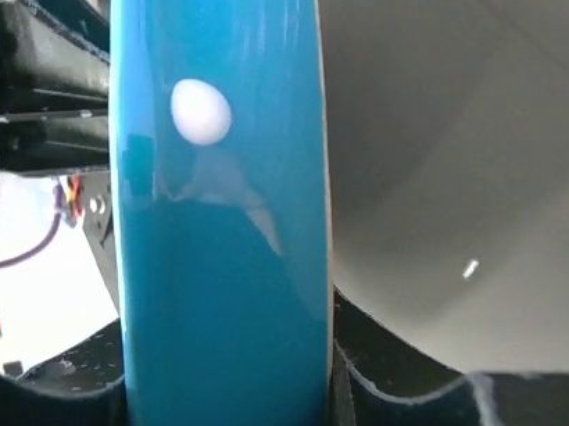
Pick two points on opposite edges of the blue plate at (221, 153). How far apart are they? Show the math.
True span ≈ 2.8 cm
Edge pixels: (114, 187), (326, 178)
Apparent span = √((326 − 114)² + (187 − 178)²) = 212 px
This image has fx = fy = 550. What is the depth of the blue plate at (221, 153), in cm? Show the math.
Depth = focal length × true span ÷ apparent span = 550 × 2.8 ÷ 212 = 7.3 cm
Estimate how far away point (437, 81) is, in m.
0.18
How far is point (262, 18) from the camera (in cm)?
7.1
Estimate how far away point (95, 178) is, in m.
0.43
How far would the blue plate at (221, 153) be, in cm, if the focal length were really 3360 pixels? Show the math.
Depth = focal length × true span ÷ apparent span = 3360 × 2.8 ÷ 212 = 44.4 cm
